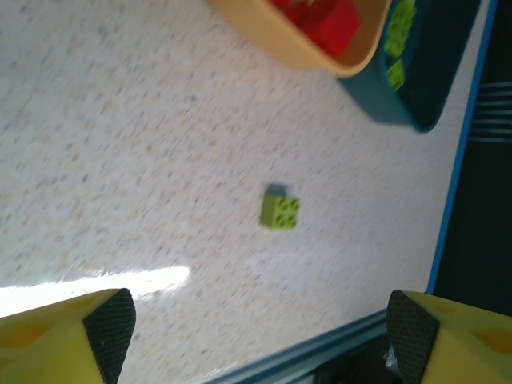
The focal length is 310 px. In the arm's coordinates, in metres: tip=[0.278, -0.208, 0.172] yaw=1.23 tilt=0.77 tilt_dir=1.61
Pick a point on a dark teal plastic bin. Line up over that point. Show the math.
Dark teal plastic bin: at (400, 112)
Going straight down, the gripper lands at: (105, 204)
Gap right in the picture ≈ 0.274 m
Gap up in the picture ≈ 0.064 m
Picture right, in the arm's axes = (cos(yaw), sin(yaw)) = (cos(1.23), sin(1.23)) = (0.334, 0.942)
Picture up, in the arm's axes = (-sin(yaw), cos(yaw)) = (-0.942, 0.334)
Move = gap right × picture right + gap up × picture up = 0.274 × (0.334, 0.942) + 0.064 × (-0.942, 0.334) = (0.031, 0.279) m
New position = tip + move = (0.278, -0.208) + (0.031, 0.279) = (0.309, 0.071) m
Length of the move = √(0.031² + 0.279²) = 0.281 m
Lined up before the move (within 0.02 m)? 0.281 ≥ 0.02, so no
